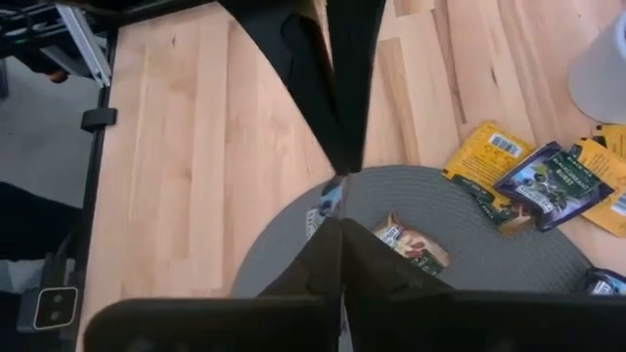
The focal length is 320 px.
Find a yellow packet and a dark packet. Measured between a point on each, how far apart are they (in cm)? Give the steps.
Yellow packet: pixel (494, 151), depth ~ 31.4 cm
Dark packet: pixel (551, 184), depth ~ 28.8 cm
Gap across the image ~ 5.0 cm
Depth gap = 31.4 - 28.8 = 2.6 cm
Straight-line distance = sqrt(gap across the image**2 + depth gap**2) = sqrt(5.0**2 + 2.6**2) = 5.6 cm
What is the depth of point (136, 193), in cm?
41.8
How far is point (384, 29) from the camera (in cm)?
39.1
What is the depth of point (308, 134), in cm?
37.9
